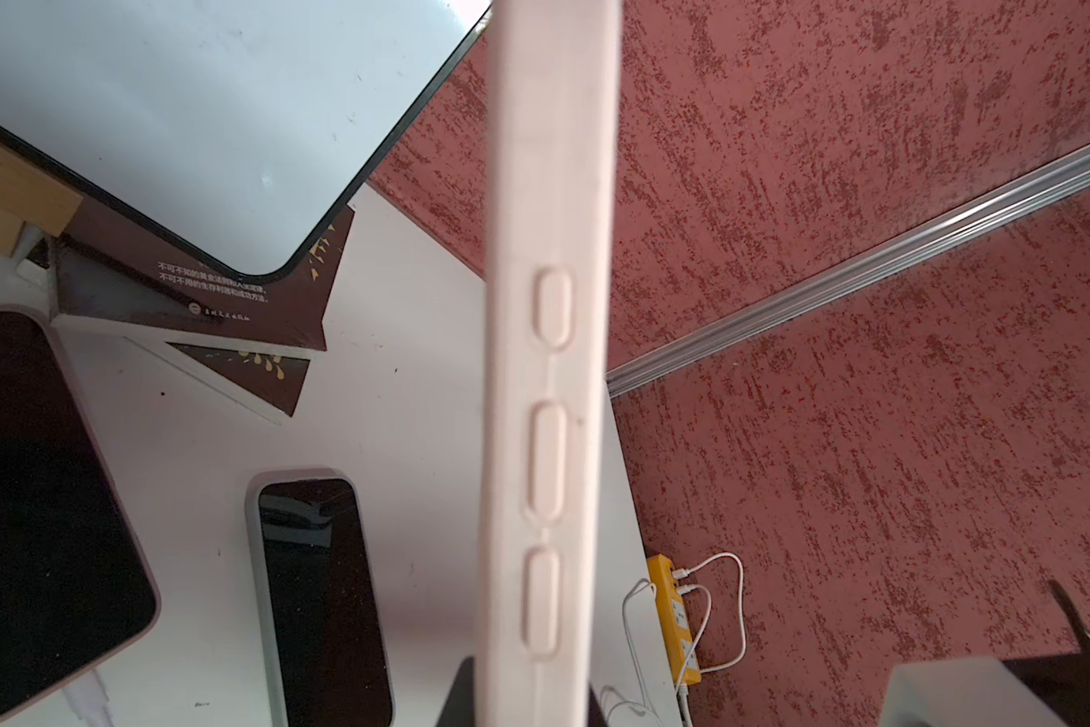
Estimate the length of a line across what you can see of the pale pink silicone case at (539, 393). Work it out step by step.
True size ≈ 1.1 cm
Edge pixels: (486, 392), (603, 395)
Size in pixels = √((603 − 486)² + (395 − 392)²) = 117 px
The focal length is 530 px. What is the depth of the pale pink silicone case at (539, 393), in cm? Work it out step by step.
Depth = focal length × true size / size in pixels = 530 × 1.1 / 117 = 5.0 cm
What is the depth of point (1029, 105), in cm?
60.0
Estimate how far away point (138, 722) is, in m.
0.229
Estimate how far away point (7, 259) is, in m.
0.250
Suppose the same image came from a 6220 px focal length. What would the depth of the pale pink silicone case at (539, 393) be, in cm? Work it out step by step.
Depth = focal length × true size / size in pixels = 6220 × 1.1 / 117 = 58.5 cm
